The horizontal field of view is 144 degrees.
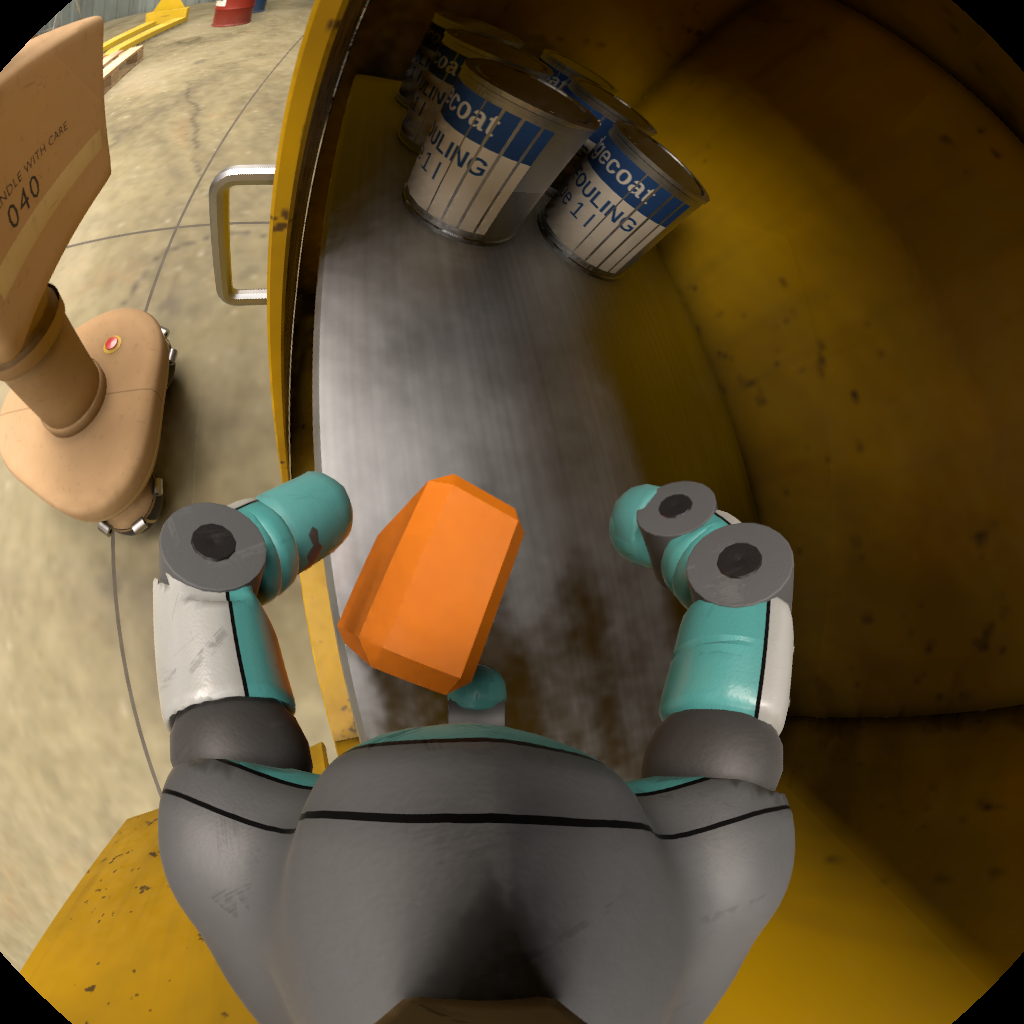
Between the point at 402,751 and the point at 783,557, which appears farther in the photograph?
the point at 783,557

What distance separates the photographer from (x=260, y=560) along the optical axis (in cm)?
6.8

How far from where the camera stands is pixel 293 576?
0.082m

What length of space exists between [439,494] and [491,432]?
0.138m

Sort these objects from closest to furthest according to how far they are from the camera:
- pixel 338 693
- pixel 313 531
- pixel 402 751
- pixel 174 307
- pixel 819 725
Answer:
1. pixel 402 751
2. pixel 313 531
3. pixel 819 725
4. pixel 338 693
5. pixel 174 307

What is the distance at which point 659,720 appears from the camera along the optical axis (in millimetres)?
255

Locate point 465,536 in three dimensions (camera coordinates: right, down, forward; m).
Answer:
(-0.013, 0.007, 0.111)

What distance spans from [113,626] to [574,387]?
1.091 meters

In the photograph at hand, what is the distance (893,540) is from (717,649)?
36.3 centimetres

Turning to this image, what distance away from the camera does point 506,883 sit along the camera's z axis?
0.019m

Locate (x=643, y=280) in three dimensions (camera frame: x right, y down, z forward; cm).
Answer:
(14.7, -25.9, 38.9)

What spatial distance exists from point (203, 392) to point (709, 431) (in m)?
1.133

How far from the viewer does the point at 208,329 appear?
0.852 m

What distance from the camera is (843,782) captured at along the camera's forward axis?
0.638 feet

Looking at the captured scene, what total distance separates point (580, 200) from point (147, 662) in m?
1.150

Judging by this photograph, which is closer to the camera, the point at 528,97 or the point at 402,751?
the point at 402,751

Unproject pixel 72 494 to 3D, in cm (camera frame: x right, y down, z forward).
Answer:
(-82.2, -3.3, 43.9)

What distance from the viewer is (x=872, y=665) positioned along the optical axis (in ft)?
0.863

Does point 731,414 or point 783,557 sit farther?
point 731,414

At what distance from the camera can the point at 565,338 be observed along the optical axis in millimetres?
297

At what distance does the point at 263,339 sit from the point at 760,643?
125.9cm

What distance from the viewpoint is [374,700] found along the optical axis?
175 millimetres

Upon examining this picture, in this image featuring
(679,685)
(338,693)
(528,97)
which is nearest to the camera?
(679,685)
